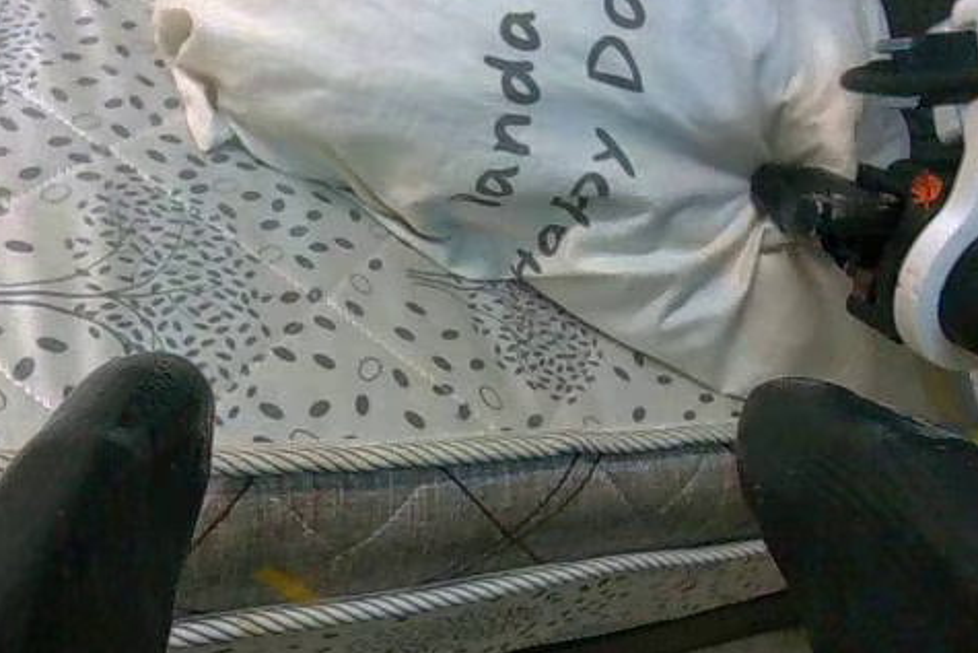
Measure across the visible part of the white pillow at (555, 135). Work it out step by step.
Physical span ~ 25.3 cm
Edges: (194, 135), (855, 135)
Apparent span = 855 - 194 = 661 px
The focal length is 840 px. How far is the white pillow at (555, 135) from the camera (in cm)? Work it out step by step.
Distance = focal length * physical span / apparent span = 840 * 25.3 / 661 = 32.2 cm
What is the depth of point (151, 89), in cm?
34.6
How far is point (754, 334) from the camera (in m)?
0.356
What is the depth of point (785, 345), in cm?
35.4
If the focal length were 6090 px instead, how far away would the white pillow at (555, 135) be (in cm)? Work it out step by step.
Distance = focal length * physical span / apparent span = 6090 * 25.3 / 661 = 233.1 cm
